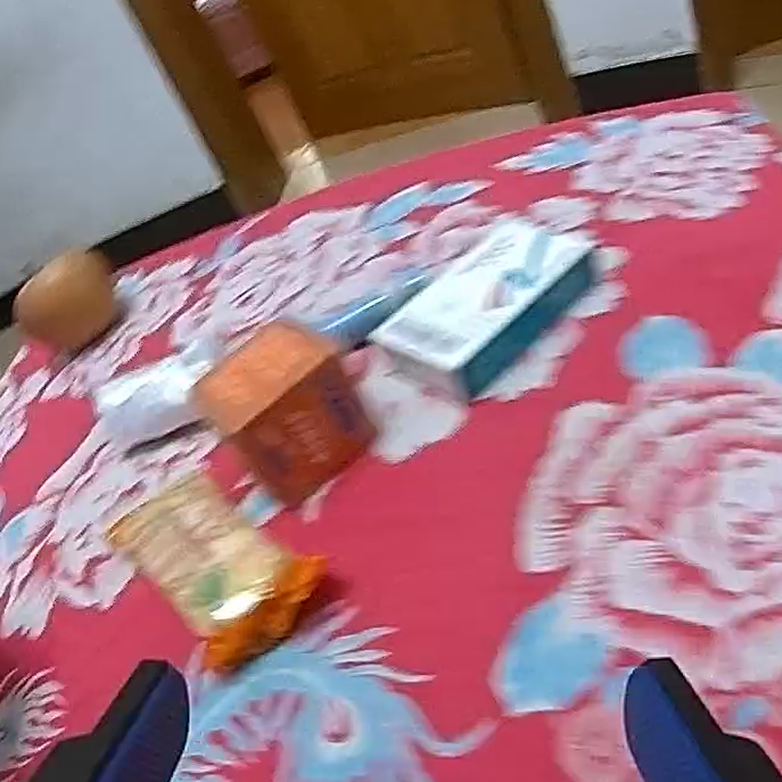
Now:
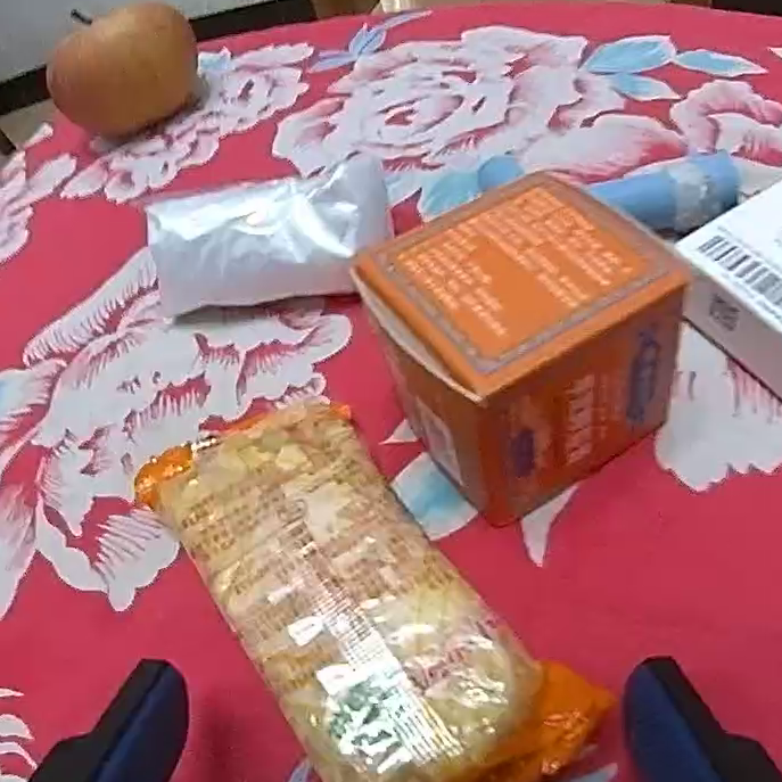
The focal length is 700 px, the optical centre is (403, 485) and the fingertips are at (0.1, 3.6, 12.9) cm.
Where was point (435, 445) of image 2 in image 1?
[258, 480]
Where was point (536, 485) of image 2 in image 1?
[301, 479]
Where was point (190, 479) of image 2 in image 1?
[132, 524]
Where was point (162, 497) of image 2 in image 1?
[120, 538]
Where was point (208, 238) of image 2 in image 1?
[128, 402]
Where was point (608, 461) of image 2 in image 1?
[350, 460]
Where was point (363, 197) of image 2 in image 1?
[210, 355]
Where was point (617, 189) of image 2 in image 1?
[357, 309]
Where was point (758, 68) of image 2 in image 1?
[485, 184]
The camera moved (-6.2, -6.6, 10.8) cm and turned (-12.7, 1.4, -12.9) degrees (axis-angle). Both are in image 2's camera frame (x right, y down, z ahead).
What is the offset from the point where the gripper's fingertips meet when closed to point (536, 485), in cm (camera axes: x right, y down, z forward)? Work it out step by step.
In image 1: (301, 479)
Lens distortion: small
With the camera's turn undone = (301, 479) rotated by (12.7, -1.4, 12.9) degrees = (302, 296)
Disparity in x = 302 - 536 = -234 px
Pixels from centre = 302 - 403 = -101 px
Depth = (focal length · move right - pixels from centre · move ahead) / disparity = (700 · (-6.2) - (-101) · 10.8) / (-234) = (-4340 - (-1090.8)) / (-234) = -3249.2 / (-234) = 13.9 cm
Right of the camera = (x - centre x) · depth / focal length = (536 - 403) · 13.9 / 700 = 2.6 cm
Down from the camera = (y - centre y) · depth / focal length = (485 - 485) · 13.9 / 700 = 0.0 cm
From the fingertips = (right, down, depth) - fingertips = (2.6, 0.0, 13.9) - (0.1, 3.6, 12.9) = (2.5, -3.6, 1.0) cm
Would the fingertips close on that exact spot? no
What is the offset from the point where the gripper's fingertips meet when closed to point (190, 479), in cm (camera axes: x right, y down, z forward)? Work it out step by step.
In image 1: (132, 524)
Lens distortion: small
With the camera's turn undone = (132, 524) rotated by (12.7, -1.4, 12.9) degrees = (122, 303)
Disparity in y = 303 - 479 = -176 px
Pixels from centre = 303 - 485 = -182 px
Depth = (focal length · move down - pixels from centre · move ahead) / disparity = (700 · (-6.6) - (-182) · 10.8) / (-176) = (-4620 - (-1965.6)) / (-176) = -2654.4 / (-176) = 15.1 cm
Right of the camera = (x - centre x) · depth / focal length = (190 - 403) · 15.1 / 700 = -4.6 cm
Down from the camera = (y - centre y) · depth / focal length = (479 - 485) · 15.1 / 700 = -0.1 cm
From the fingertips = (right, down, depth) - fingertips = (-4.6, -0.1, 15.1) - (0.1, 3.6, 12.9) = (-4.7, -3.7, 2.2) cm
Would the fingertips close on that exact spot? no
